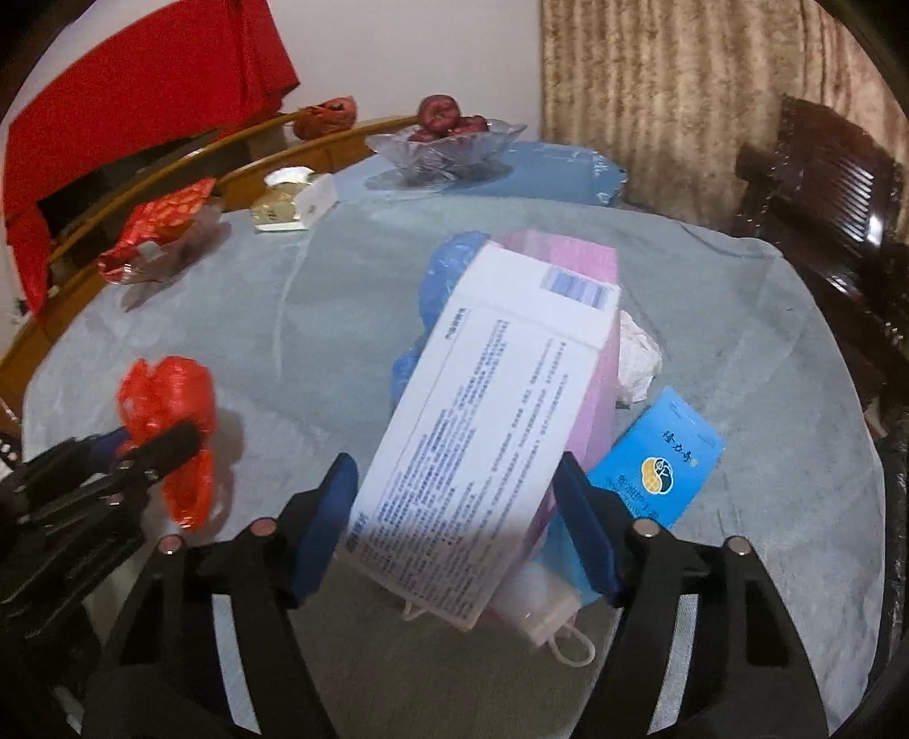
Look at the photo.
Tell me how wide the small white box seen at column 471, row 447 is. Answer: around 5.5 cm
Nearer to camera: the white tissue seen at column 639, row 352, or the small white box seen at column 471, row 447? Answer: the small white box
